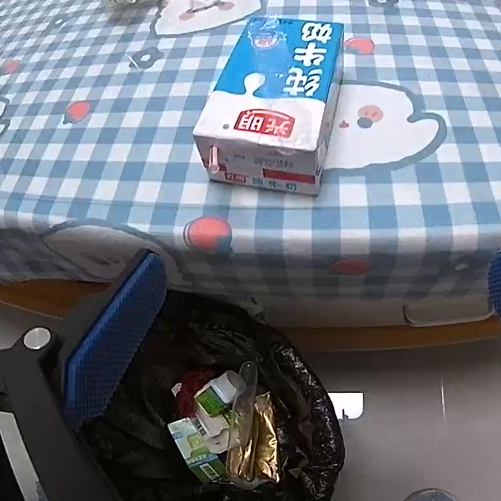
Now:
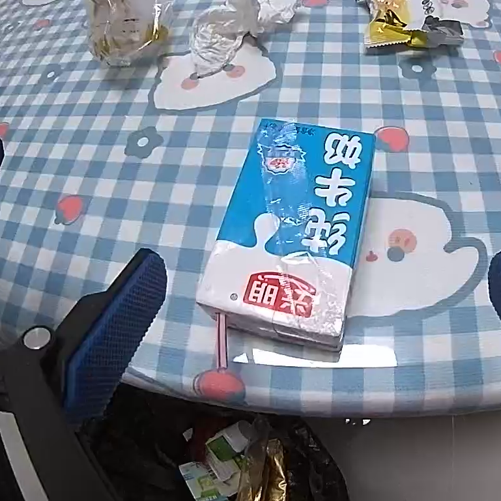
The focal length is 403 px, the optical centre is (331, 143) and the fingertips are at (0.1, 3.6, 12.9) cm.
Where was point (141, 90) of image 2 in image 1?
[143, 23]
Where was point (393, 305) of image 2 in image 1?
[364, 160]
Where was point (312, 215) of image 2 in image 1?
[291, 72]
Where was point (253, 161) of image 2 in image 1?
[244, 41]
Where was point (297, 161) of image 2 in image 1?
[279, 40]
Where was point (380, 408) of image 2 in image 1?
[357, 248]
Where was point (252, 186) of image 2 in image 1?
[243, 56]
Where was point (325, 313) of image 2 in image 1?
[303, 134]
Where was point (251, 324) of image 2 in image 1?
[239, 162]
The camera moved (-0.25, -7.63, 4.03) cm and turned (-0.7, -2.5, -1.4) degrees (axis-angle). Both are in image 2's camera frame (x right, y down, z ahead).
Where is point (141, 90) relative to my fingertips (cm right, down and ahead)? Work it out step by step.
Same point in image 1: (143, 23)
Lens distortion: too large to triangulate
Estimated depth: about 30.1 cm
Right of the camera: about -15.5 cm
Down from the camera: about -4.4 cm
From the fingertips = (right, down, depth) - fingertips = (-15.5, -4.4, 30.1) - (0.1, 3.6, 12.9) = (-15.6, -8.0, 17.2) cm
Between the fingers? no
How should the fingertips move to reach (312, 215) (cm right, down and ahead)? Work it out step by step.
Same point in image 1: (291, 72)
Lens distortion: small
With the camera's turn undone = (291, 72) rotated by (0.7, 2.5, 1.4) degrees = (310, 66)
Shift in y = 66 - 215 = -149 px
Pixels from centre = 66 - 143 = -77 px
Depth = (focal length * move down - pixels from centre * move ahead) / shift = (403 * (-7.63) - (-77) * 4.03) / (-149) = (-3074.89 - (-310.31)) / (-149) = -2764.58 / (-149) = 18.6 cm
Right of the camera = (x - centre x) * depth / focal length = (312 - 331) * 18.6 / 403 = -0.9 cm
Down from the camera = (y - centre y) * depth / focal length = (215 - 143) * 18.6 / 403 = 3.3 cm
From the fingertips = (right, down, depth) - fingertips = (-0.9, 3.3, 18.6) - (0.1, 3.6, 12.9) = (-1.0, -0.3, 5.7) cm
Between the fingers? no
